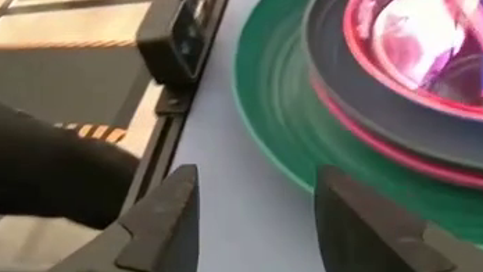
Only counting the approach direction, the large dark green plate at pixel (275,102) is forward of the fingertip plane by fifteen centimetres.
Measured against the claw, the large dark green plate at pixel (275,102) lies right.
